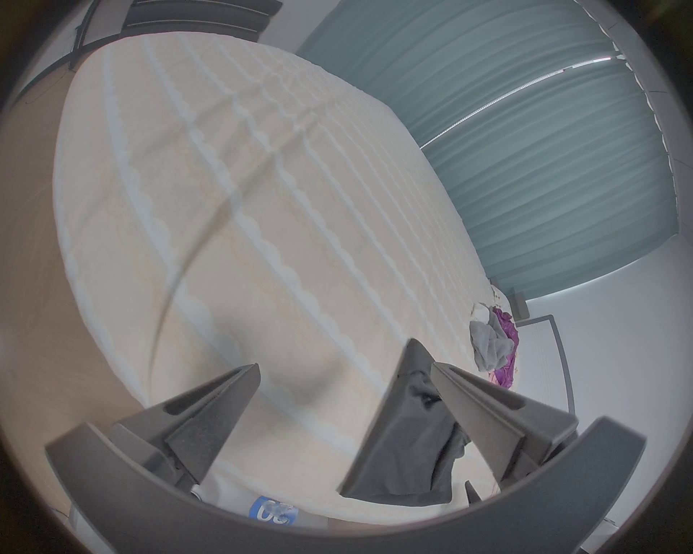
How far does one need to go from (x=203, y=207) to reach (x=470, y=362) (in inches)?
25.13

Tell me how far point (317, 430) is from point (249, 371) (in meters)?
0.099

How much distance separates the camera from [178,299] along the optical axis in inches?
3.92

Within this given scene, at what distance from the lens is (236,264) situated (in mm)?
135

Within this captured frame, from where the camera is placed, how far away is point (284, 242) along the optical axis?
171 millimetres

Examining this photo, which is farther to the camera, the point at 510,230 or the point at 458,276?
the point at 510,230

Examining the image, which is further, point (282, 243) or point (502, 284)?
point (502, 284)

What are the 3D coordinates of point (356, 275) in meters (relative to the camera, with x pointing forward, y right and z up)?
(0.225, 0.012, 0.002)

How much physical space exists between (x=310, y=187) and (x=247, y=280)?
0.143m

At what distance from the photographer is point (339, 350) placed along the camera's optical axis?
0.177 m

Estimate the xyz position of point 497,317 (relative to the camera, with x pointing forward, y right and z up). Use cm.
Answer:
(56.1, 55.7, -15.0)

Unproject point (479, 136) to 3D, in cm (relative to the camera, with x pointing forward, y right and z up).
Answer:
(97.4, 97.7, 103.4)

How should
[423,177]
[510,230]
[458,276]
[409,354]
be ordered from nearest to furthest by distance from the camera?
[409,354]
[458,276]
[423,177]
[510,230]

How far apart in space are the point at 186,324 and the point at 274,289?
73mm

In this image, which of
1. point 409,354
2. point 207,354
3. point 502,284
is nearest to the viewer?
point 207,354

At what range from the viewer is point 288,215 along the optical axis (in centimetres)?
18.3

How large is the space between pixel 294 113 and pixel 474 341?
2.259 ft

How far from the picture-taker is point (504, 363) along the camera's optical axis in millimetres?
450

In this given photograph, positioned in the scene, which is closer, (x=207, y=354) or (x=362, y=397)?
(x=207, y=354)

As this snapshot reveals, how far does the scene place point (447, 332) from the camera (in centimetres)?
36.5

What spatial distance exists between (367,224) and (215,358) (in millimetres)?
246

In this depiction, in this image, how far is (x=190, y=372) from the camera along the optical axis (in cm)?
9.2

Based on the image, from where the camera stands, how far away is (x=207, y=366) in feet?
0.329
